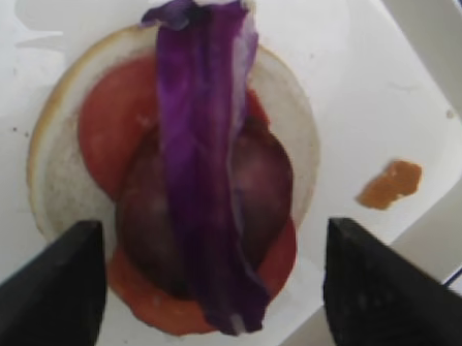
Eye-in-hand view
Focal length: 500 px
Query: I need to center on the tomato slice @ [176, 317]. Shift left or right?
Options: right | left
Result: left
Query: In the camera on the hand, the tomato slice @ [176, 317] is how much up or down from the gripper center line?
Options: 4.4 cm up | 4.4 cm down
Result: 4.4 cm down
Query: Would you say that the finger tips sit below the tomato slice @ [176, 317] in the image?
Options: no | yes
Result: no
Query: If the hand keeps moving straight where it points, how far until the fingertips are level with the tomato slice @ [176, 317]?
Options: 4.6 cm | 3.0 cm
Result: 3.0 cm
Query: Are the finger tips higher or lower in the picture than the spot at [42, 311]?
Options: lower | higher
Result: higher
